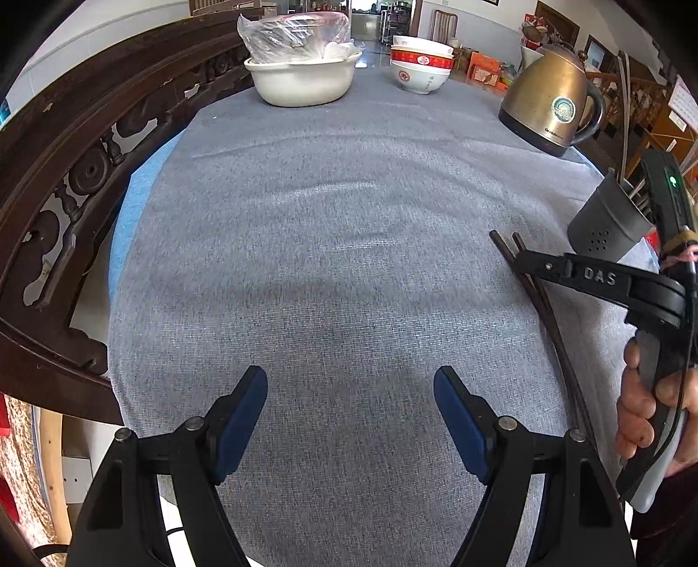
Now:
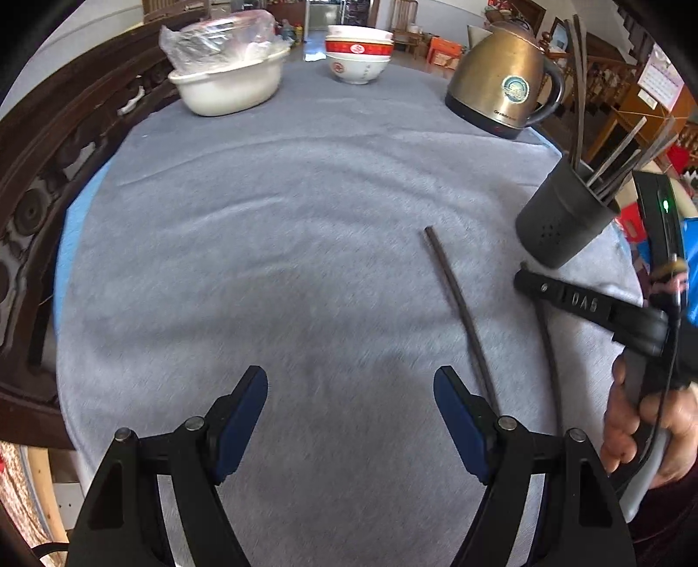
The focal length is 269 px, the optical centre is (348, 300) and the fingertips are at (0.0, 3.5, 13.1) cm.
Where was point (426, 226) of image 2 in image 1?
[499, 223]
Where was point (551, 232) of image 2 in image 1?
[599, 238]
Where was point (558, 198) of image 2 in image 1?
[605, 208]
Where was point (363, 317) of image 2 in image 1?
[453, 294]
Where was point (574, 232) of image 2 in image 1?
[618, 240]
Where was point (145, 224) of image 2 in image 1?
[227, 193]
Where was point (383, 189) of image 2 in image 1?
[460, 188]
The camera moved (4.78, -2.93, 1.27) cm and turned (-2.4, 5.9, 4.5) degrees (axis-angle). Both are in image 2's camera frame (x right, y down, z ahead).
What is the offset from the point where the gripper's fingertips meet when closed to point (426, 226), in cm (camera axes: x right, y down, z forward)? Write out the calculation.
Match in image 1: (499, 223)
Lens distortion: too large to triangulate
Depth ≈ 22.3 cm
Right of the camera ≈ 6.9 cm
Down from the camera ≈ -6.5 cm
From the fingertips = (right, down, depth) − fingertips = (6.9, -6.5, 22.3) − (0.0, 3.5, 13.1) = (6.9, -10.0, 9.2) cm
Would the fingertips close on that exact spot? no
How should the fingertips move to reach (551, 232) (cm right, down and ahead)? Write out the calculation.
Match in image 1: (599, 238)
Lens distortion: too large to triangulate
Depth ≈ 19.1 cm
Right of the camera ≈ 18.9 cm
Down from the camera ≈ -6.3 cm
From the fingertips = (right, down, depth) − fingertips = (18.9, -6.3, 19.1) − (0.0, 3.5, 13.1) = (18.9, -9.8, 6.0) cm
Would the fingertips close on that exact spot? no
